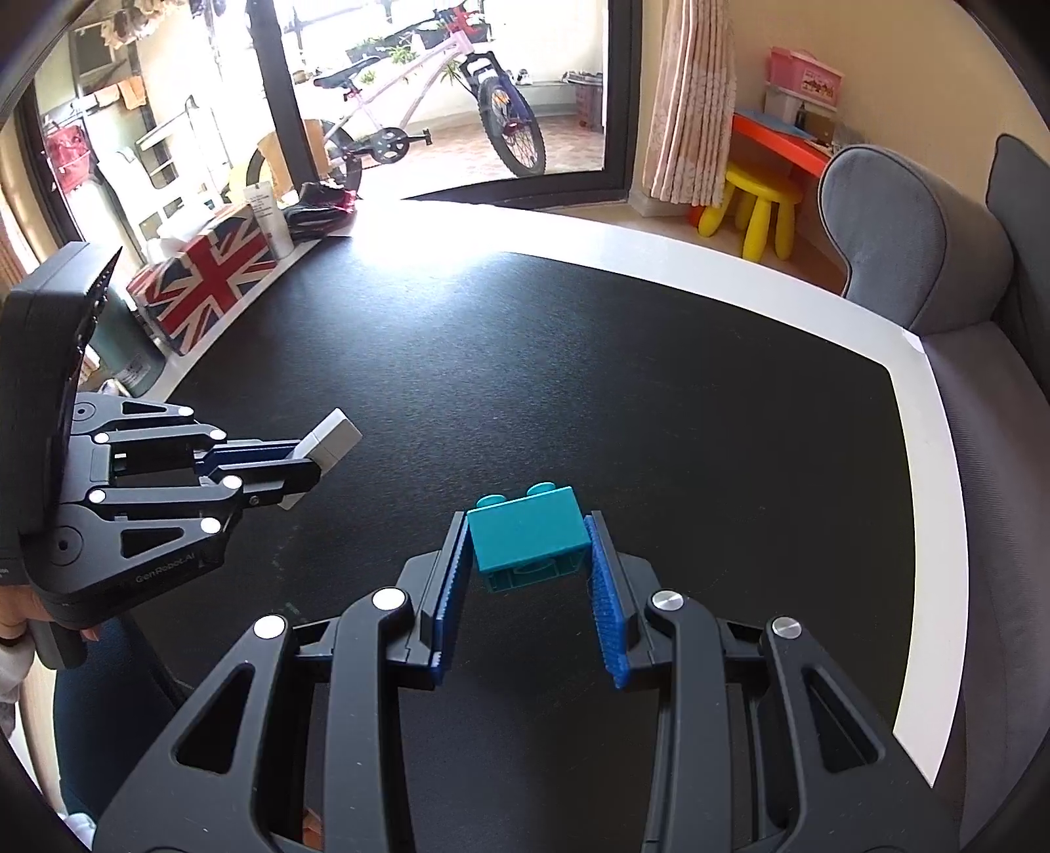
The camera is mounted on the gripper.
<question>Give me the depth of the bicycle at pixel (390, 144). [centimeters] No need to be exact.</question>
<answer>118 cm</answer>
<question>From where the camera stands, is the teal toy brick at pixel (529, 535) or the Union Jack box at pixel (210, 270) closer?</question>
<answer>The teal toy brick</answer>
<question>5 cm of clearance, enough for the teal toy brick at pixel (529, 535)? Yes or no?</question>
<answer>Yes</answer>
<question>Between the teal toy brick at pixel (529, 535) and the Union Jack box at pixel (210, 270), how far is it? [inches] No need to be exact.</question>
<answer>18 in</answer>
